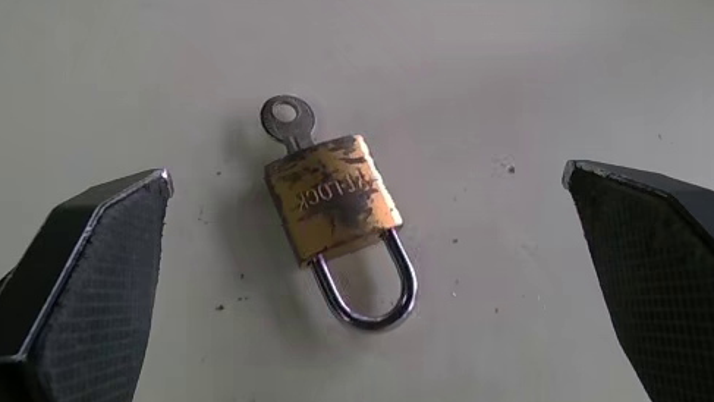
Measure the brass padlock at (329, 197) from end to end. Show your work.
True span ~ 5.6 cm
Edges: (282, 96), (390, 327)
Span in pixels = sqrt((390 - 282)**2 + (327 - 96)**2) = 255 px
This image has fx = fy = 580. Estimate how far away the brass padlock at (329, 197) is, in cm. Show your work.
Distance = focal length * true span / span in pixels = 580 * 5.6 / 255 = 12.7 cm
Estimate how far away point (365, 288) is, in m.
0.119
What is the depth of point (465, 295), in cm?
11.5
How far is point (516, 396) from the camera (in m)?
0.106
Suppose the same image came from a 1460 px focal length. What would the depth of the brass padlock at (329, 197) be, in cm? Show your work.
Distance = focal length * true span / span in pixels = 1460 * 5.6 / 255 = 32.1 cm
